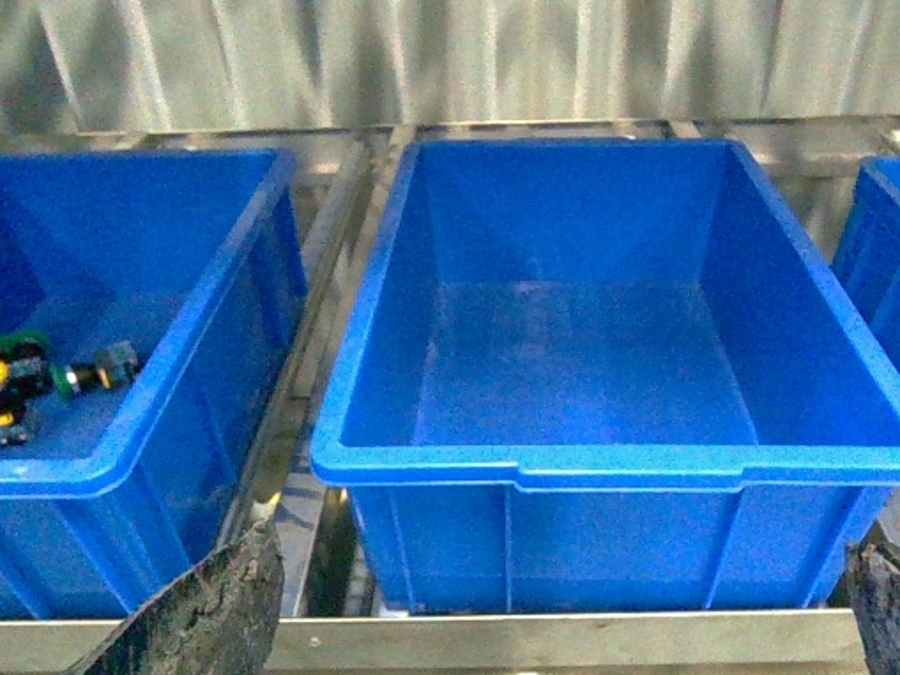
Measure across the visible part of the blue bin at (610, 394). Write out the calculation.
True size ~ 34.1 cm
Opposite edges: (333, 378), (894, 370)
Size in pixels = sqrt((894 - 333)**2 + (378 - 370)**2) = 561 px
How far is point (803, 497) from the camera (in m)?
0.397
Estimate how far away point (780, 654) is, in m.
0.436
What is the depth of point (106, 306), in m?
0.793
